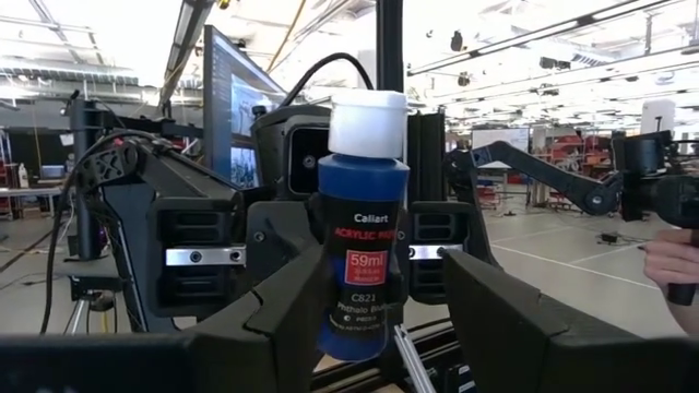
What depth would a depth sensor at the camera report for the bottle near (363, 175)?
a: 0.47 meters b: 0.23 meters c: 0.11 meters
c
